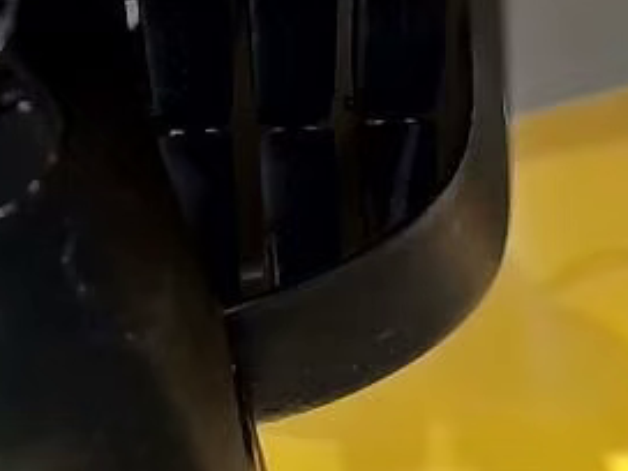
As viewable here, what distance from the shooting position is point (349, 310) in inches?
3.23

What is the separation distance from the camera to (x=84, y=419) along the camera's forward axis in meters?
0.07

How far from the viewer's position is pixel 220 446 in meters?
0.08

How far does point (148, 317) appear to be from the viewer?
0.220 ft

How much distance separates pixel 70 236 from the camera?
5.9 cm

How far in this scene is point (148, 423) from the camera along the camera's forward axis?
71 mm

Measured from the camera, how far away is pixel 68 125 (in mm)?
57

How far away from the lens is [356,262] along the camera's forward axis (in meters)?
0.08
